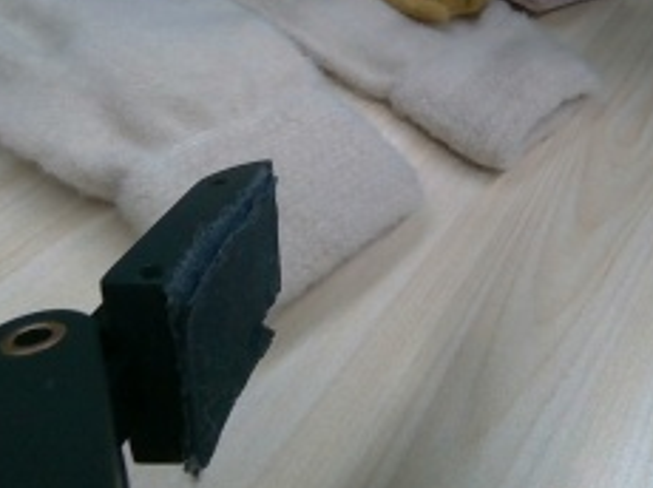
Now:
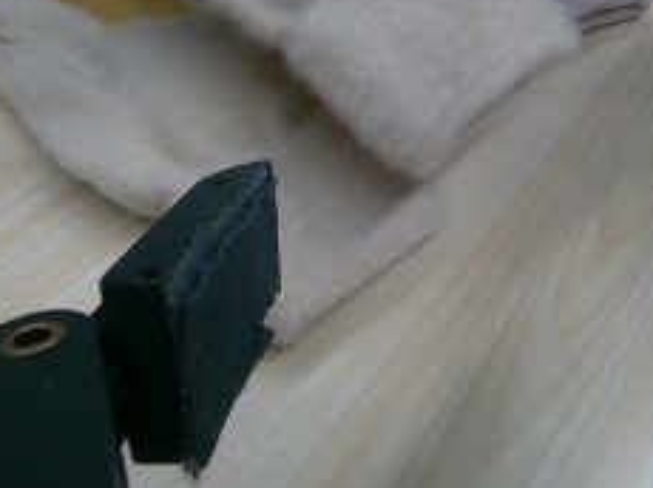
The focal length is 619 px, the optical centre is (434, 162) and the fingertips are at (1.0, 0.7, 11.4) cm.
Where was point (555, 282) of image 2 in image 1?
[532, 264]
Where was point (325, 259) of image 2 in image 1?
[292, 242]
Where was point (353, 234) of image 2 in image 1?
[322, 215]
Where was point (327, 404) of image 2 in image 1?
[296, 394]
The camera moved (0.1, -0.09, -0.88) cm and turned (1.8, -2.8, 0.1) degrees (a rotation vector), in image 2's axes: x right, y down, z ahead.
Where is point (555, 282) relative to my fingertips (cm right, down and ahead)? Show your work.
Match in image 1: (532, 264)
Lens distortion: small
Without the rotation = (532, 264) rotated by (-1.8, 2.8, -0.1) degrees = (564, 285)
Shift in x = 564 - 555 = 9 px, too small to triangulate
Depth: about 20.0 cm
Right of the camera = (x - centre x) * depth / focal length = (555 - 434) * 20.0 / 619 = 3.9 cm
Down from the camera = (y - centre y) * depth / focal length = (282 - 162) * 20.0 / 619 = 3.9 cm
Offset = (right, down, depth) - fingertips = (3.9, 3.9, 20.0) - (1.0, 0.7, 11.4) = (2.9, 3.2, 8.6) cm
Between the fingers? no
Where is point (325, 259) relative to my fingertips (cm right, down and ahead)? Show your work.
Match in image 1: (292, 242)
Lens distortion: small
Without the rotation = (292, 242) rotated by (-1.8, 2.8, -0.1) degrees = (323, 261)
Shift in x = 323 - 325 = -2 px, too small to triangulate
Depth: about 18.2 cm
Right of the camera = (x - centre x) * depth / focal length = (325 - 434) * 18.2 / 619 = -3.2 cm
Down from the camera = (y - centre y) * depth / focal length = (259 - 162) * 18.2 / 619 = 2.9 cm
Offset = (right, down, depth) - fingertips = (-3.2, 2.9, 18.2) - (1.0, 0.7, 11.4) = (-4.2, 2.2, 6.8) cm
Between the fingers? no
